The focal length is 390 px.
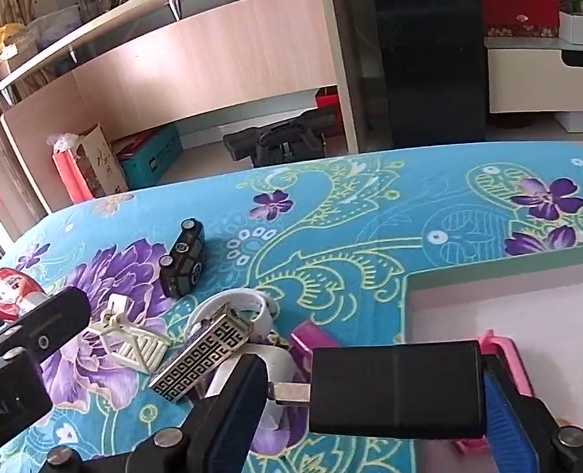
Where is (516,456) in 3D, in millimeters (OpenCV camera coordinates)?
(47, 49, 65)

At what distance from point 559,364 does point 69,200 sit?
5.516 ft

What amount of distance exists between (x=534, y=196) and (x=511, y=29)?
1204mm

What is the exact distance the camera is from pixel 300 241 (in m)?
0.318

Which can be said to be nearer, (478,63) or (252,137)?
(478,63)

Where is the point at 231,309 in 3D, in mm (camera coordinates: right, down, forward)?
(-35, 41, 219)

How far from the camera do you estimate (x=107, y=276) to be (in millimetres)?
368

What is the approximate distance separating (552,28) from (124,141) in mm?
1800

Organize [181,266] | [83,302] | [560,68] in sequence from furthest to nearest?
1. [560,68]
2. [181,266]
3. [83,302]

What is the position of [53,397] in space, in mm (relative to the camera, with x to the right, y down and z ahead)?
(-205, 125, 261)

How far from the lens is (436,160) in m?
0.355

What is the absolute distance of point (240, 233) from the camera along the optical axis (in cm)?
34.9

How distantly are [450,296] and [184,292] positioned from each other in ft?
0.669

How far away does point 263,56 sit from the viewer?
132.8 centimetres

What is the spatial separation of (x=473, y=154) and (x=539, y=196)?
88 millimetres

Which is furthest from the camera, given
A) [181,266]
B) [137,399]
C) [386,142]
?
[386,142]

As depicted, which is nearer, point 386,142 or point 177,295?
point 177,295

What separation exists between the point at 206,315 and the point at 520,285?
0.695ft

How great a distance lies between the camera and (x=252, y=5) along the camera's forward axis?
121.0 cm

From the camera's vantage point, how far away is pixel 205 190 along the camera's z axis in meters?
0.439

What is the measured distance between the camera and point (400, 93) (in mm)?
1152

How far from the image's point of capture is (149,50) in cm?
137.3

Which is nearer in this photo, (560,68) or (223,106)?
(560,68)
